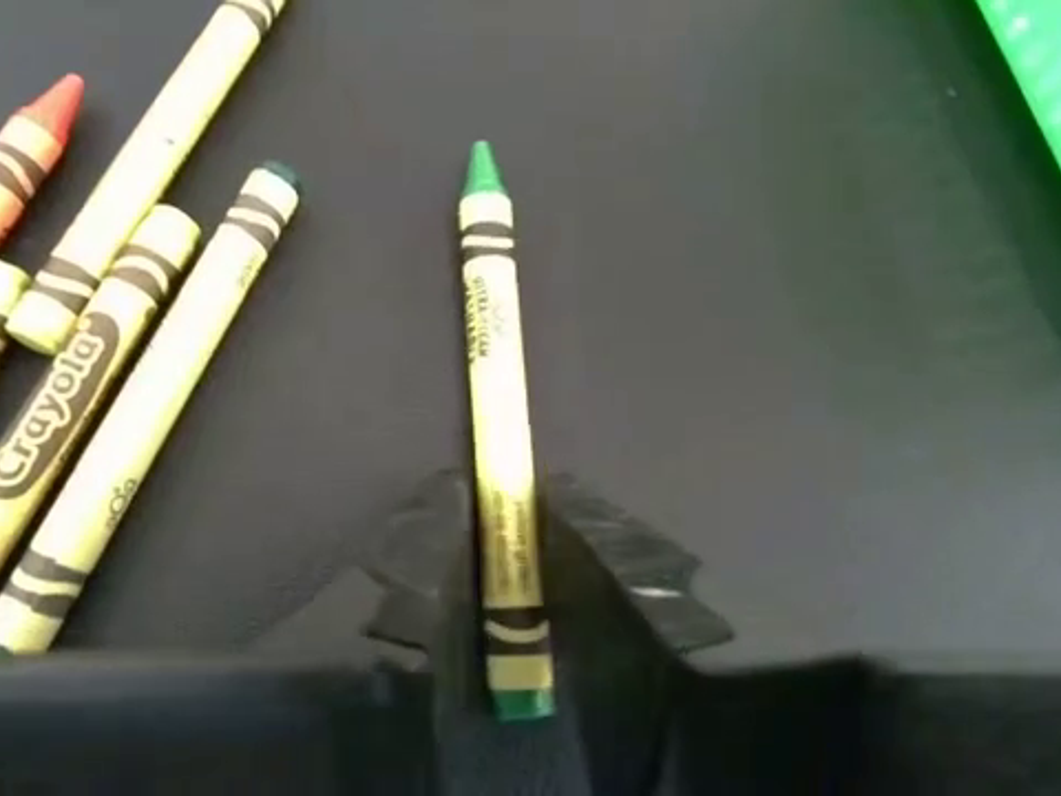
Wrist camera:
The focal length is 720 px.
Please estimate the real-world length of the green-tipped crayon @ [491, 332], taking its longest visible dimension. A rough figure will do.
Judging from the image, the green-tipped crayon @ [491, 332] is about 9 cm long.
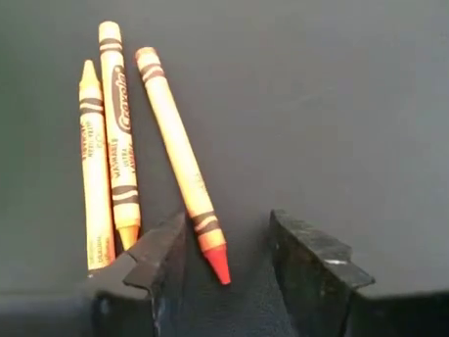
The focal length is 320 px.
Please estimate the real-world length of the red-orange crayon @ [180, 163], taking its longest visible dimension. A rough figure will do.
Judging from the image, the red-orange crayon @ [180, 163] is about 10 cm long.
